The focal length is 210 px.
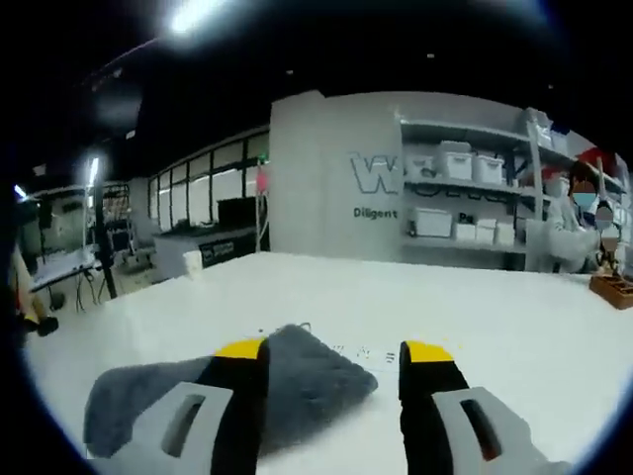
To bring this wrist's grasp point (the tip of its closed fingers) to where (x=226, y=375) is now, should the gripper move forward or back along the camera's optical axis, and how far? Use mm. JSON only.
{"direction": "back", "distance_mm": 63}

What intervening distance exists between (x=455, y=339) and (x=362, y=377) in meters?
0.19

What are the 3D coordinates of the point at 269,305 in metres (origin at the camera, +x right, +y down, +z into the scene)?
(-0.134, 0.133, 0.455)

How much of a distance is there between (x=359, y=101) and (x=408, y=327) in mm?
2570

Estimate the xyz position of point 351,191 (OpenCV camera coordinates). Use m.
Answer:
(0.268, -0.638, 2.337)

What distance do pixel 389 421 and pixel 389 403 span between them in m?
0.03

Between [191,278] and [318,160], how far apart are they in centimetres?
215.2

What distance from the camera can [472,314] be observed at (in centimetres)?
35.4

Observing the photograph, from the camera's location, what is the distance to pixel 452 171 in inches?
58.29

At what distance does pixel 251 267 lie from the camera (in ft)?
2.46

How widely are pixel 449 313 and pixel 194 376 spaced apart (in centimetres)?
46.4

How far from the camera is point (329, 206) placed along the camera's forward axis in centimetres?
245.6

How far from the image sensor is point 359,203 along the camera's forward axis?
7.662ft

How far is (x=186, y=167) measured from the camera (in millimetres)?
3670

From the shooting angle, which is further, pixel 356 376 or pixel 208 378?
pixel 356 376

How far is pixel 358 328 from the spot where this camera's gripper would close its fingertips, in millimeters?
252

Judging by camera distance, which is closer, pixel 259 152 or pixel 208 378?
pixel 208 378

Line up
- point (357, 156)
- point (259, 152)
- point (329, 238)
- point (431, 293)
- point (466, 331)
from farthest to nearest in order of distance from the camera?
point (259, 152) → point (329, 238) → point (357, 156) → point (431, 293) → point (466, 331)

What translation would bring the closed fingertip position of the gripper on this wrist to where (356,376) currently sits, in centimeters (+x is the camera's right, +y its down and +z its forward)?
(2.1, 9.4, 7.9)

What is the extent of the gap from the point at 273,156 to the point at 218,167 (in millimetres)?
1754

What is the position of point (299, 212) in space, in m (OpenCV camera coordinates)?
(-0.360, -0.433, 2.568)

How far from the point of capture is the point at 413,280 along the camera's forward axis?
0.57 metres

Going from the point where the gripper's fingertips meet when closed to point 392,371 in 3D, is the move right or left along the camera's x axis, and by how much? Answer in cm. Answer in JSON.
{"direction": "right", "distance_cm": 7.6}

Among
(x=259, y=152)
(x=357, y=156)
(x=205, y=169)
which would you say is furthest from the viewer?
(x=205, y=169)

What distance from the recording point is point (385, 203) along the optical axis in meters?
2.27

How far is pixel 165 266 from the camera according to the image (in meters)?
1.79

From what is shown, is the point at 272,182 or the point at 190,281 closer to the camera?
the point at 190,281
